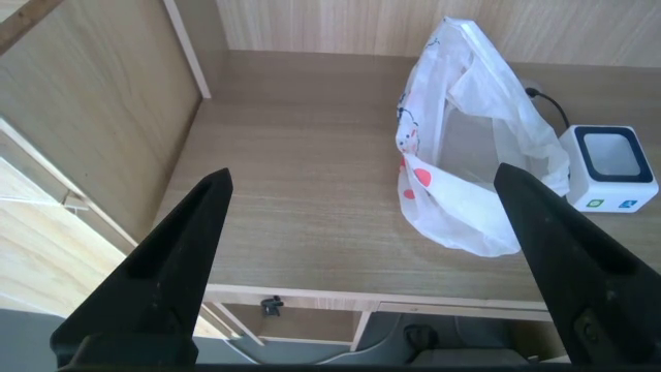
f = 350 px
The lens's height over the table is 40.4 cm.
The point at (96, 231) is 4.0 cm above the table.
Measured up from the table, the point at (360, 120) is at 0.0 cm.
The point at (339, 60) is 0.0 cm above the table.
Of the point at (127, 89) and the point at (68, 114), the point at (68, 114) is higher.
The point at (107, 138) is 11.0 cm above the table.
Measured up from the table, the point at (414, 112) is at 7.9 cm.
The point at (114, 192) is 5.8 cm above the table.
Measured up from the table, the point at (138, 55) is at 14.1 cm.
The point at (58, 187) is 12.1 cm above the table.
